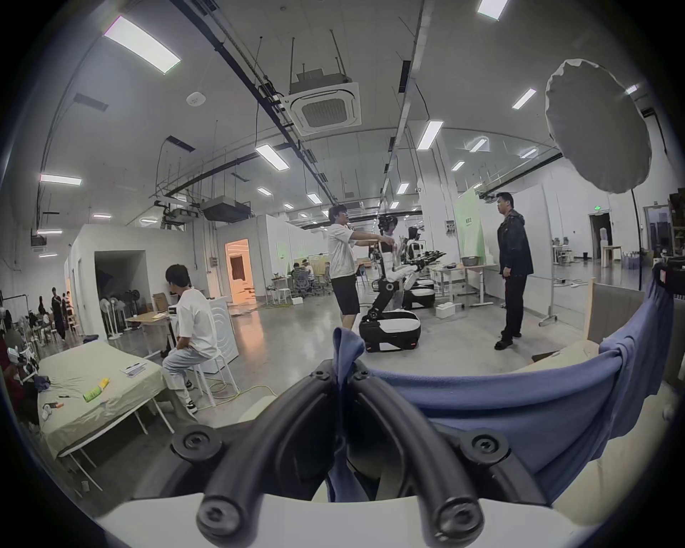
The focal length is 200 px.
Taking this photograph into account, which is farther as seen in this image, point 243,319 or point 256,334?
point 243,319

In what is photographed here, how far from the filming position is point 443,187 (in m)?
5.320

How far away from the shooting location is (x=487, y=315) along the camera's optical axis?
102.52 inches

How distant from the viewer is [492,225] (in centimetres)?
298.2

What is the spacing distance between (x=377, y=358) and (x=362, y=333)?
340 mm

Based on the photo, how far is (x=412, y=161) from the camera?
19.812ft

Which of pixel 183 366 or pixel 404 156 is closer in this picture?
pixel 183 366

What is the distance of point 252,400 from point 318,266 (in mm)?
5955

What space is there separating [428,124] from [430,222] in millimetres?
3120

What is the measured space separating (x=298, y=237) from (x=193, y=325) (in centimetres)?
682.8

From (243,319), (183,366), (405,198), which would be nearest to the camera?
(183,366)

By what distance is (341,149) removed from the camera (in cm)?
642.9

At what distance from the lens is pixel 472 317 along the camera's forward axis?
8.791 feet

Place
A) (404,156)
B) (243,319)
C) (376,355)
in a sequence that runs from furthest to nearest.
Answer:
(404,156), (243,319), (376,355)

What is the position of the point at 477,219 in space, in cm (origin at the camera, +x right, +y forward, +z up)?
(242.5, 303.0, 98.6)

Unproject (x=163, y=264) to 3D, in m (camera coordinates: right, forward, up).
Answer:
(-5.976, 5.053, 0.347)

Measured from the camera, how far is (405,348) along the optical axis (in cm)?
214.8

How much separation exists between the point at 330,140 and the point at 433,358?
22.653 ft

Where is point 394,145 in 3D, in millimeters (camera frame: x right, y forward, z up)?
(1556, 5207, 3908)

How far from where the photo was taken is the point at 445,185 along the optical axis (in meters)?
5.294

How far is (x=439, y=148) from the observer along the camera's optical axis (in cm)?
515.2

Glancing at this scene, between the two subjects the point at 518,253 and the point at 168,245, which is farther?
the point at 168,245

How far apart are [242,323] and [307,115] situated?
4323mm
